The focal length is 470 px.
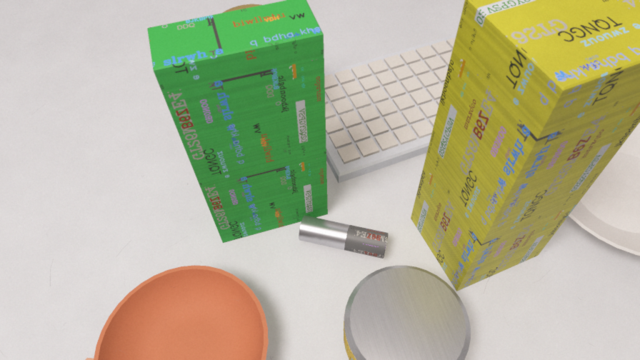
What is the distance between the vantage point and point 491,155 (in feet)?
0.847

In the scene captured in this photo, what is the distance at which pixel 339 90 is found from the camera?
473 mm

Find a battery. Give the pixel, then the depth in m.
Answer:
[343,236], 0.373 m

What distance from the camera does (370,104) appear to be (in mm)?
463

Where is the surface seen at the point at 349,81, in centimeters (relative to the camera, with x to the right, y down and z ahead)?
(3.0, -10.1, 48.3)

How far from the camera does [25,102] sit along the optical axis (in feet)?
1.637

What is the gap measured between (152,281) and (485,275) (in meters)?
0.250

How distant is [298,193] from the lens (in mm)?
369

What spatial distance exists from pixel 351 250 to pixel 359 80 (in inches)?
7.49

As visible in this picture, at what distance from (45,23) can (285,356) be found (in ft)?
1.662

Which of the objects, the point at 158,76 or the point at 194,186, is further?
the point at 194,186

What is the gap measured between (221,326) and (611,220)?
0.327 meters

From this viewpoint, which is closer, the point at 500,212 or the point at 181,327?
the point at 500,212

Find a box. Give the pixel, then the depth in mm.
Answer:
(249, 111), 285 mm

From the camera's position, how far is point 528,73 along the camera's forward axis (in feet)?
0.688

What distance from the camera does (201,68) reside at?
25.1 centimetres

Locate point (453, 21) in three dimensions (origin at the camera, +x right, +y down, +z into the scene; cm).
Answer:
(15.8, -18.8, 56.1)

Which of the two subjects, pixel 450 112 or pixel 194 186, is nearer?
pixel 450 112

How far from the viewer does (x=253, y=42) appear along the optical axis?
0.253m
